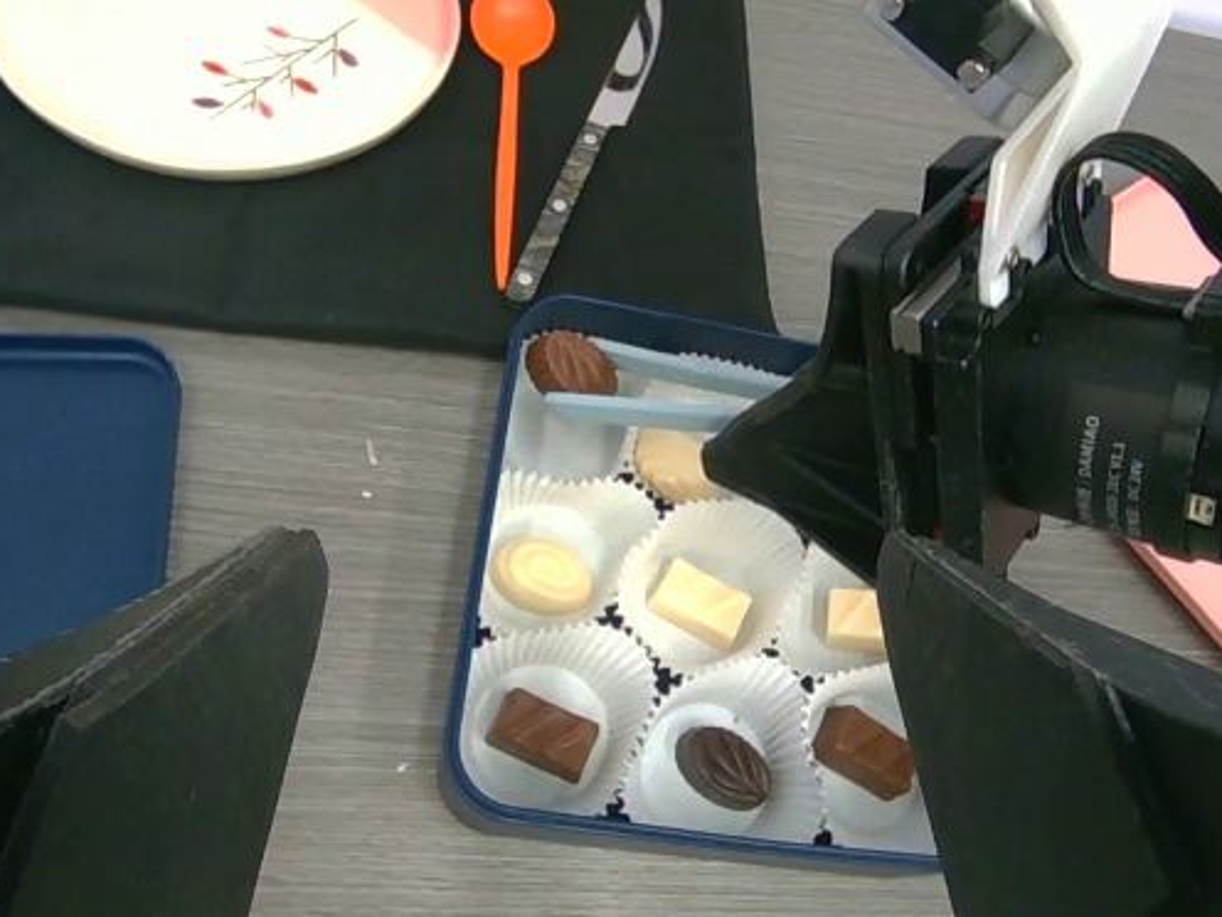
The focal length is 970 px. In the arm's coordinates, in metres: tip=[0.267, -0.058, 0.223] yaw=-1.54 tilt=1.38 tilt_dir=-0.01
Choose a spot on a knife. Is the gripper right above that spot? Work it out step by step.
Knife: at (627, 80)
Where the gripper would land: (484, 771)
Offset right in the picture ~ 0.049 m
Offset up in the picture ~ 0.332 m
Picture right, in the arm's axes = (cos(yaw), sin(yaw)) = (cos(-1.54), sin(-1.54)) = (0.031, -1.000)
Picture up, in the arm's axes = (-sin(yaw), cos(yaw)) = (1.000, 0.031)
Move = offset right * picture right + offset up * picture up = 0.049 * (0.031, -1.000) + 0.332 * (1.000, 0.031) = (0.334, -0.039) m
Target = tip + move = (0.267, -0.058) + (0.334, -0.039) = (0.601, -0.097) m
Distance to move = sqrt(0.334**2 + (-0.039)**2) = 0.336 m
Lined up (within 0.02 m)? 0.336 >= 0.02, so no
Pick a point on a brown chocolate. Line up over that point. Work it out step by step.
Brown chocolate: at (861, 750)
Where the gripper would land: (484, 771)
Offset right in the picture ~ 0.132 m
Offset up in the picture ~ 0.011 m
Picture right, in the arm's axes = (cos(yaw), sin(yaw)) = (cos(-1.54), sin(-1.54)) = (0.031, -1.000)
Picture up, in the arm's axes = (-sin(yaw), cos(yaw)) = (1.000, 0.031)
Move = offset right * picture right + offset up * picture up = 0.132 * (0.031, -1.000) + 0.011 * (1.000, 0.031) = (0.015, -0.132) m
Target = tip + move = (0.267, -0.058) + (0.015, -0.132) = (0.282, -0.190) m
Distance to move = sqrt(0.015**2 + (-0.132)**2) = 0.133 m
Lined up to begin with (within 0.02 m)? 0.133 >= 0.02, so no
